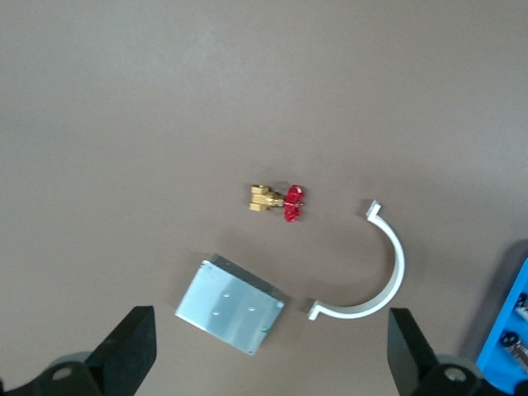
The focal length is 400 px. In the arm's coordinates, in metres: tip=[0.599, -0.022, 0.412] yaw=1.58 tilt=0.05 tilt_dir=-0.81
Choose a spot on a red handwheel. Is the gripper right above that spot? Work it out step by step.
Red handwheel: pixel (294, 198)
Spot straight below the gripper: (299, 191)
Gap right in the picture ≈ -0.006 m
Gap up in the picture ≈ -0.008 m
Picture right, in the arm's axes = (cos(yaw), sin(yaw)) = (cos(1.58), sin(1.58)) = (-0.009, 1.000)
Picture up, in the arm's axes = (-sin(yaw), cos(yaw)) = (-1.000, -0.009)
Move = gap right × picture right + gap up × picture up = -0.006 × (-0.009, 1.000) + (-0.008) × (-1.000, -0.009) = (0.008, -0.006) m
New position = tip + move = (0.599, -0.022) + (0.008, -0.006) = (0.607, -0.028) m
Length of the move = √(0.008² + (-0.006)²) = 0.010 m
Lined up (within 0.02 m)? 0.010 < 0.02, so yes
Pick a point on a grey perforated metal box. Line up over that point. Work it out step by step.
Grey perforated metal box: pixel (230, 303)
Spot straight below the gripper: (299, 191)
Gap right in the picture ≈ -0.101 m
Gap up in the picture ≈ -0.162 m
Picture right, in the arm's axes = (cos(yaw), sin(yaw)) = (cos(1.58), sin(1.58)) = (-0.009, 1.000)
Picture up, in the arm's axes = (-sin(yaw), cos(yaw)) = (-1.000, -0.009)
Move = gap right × picture right + gap up × picture up = -0.101 × (-0.009, 1.000) + (-0.162) × (-1.000, -0.009) = (0.163, -0.100) m
New position = tip + move = (0.599, -0.022) + (0.163, -0.100) = (0.762, -0.122) m
Length of the move = √(0.163² + (-0.100)²) = 0.191 m
Lined up already (within 0.02 m)? 0.191 ≥ 0.02, so no
